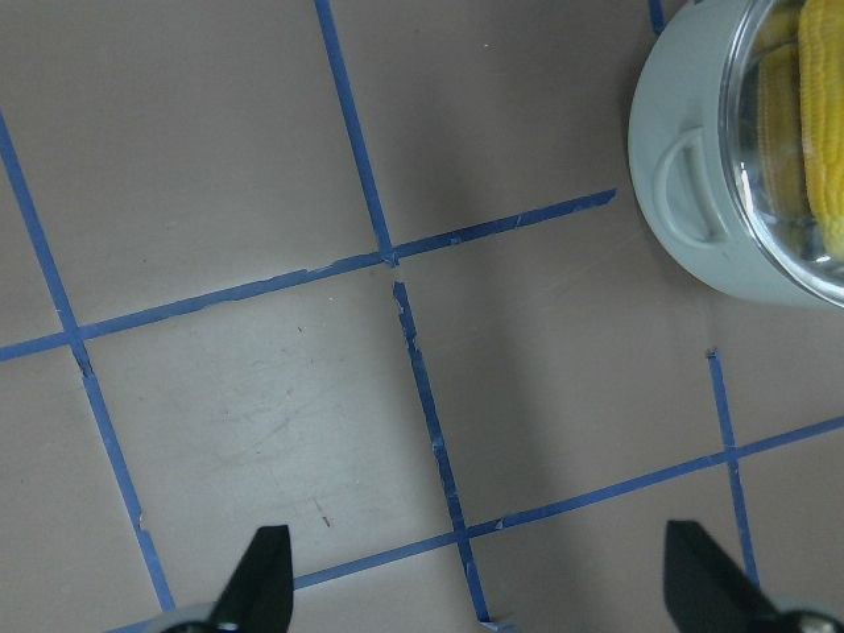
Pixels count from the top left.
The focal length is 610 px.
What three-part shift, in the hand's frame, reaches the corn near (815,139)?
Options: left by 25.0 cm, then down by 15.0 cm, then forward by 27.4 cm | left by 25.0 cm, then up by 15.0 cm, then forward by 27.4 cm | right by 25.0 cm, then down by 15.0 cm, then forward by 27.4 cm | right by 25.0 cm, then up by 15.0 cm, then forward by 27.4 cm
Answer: right by 25.0 cm, then up by 15.0 cm, then forward by 27.4 cm
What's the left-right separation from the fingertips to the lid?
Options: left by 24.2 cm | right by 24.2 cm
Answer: right by 24.2 cm
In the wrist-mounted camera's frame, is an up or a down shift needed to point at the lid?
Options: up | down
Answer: up
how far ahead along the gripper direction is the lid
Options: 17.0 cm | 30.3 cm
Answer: 30.3 cm
